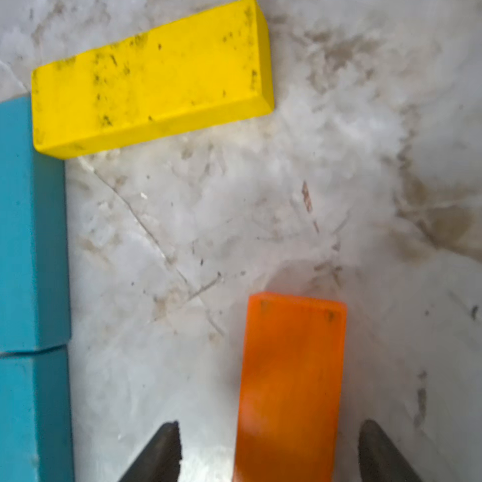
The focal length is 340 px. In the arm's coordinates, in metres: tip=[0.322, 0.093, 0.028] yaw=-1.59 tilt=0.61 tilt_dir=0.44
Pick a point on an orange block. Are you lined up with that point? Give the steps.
Orange block: at (292, 373)
Going straight down, the gripper lands at: (272, 441)
Error right in the image ≈ 0.006 m
Error up in the image ≈ 0.018 m
Image right, in the arm's axes = (cos(yaw), sin(yaw)) = (cos(-1.59), sin(-1.59)) = (-0.019, -1.000)
Image up, in the arm's axes = (-sin(yaw), cos(yaw)) = (1.000, -0.019)
Move = error right × image right + error up × image up = 0.006 × (-0.019, -1.000) + 0.018 × (1.000, -0.019) = (0.018, -0.006) m
Goal = tip + move = (0.322, 0.093) + (0.018, -0.006) = (0.340, 0.087) m
Length of the move = √(0.018² + (-0.006)²) = 0.019 m
Lined up (within 0.02 m)? 0.019 < 0.02, so yes
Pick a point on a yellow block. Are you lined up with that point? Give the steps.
Yellow block: at (182, 79)
Going straight down, the gripper lands at: (272, 441)
Error right in the image ≈ -0.029 m
Error up in the image ≈ 0.101 m
Image right, in the arm's axes = (cos(yaw), sin(yaw)) = (cos(-1.59), sin(-1.59)) = (-0.019, -1.000)
Image up, in the arm's axes = (-sin(yaw), cos(yaw)) = (1.000, -0.019)
Move = error right × image right + error up × image up = -0.029 × (-0.019, -1.000) + 0.101 × (1.000, -0.019) = (0.102, 0.027) m
Goal = tip + move = (0.322, 0.093) + (0.102, 0.027) = (0.424, 0.120) m
Length of the move = √(0.102² + 0.027²) = 0.106 m
Lined up (within 0.02 m)? 0.106 ≥ 0.02, so no
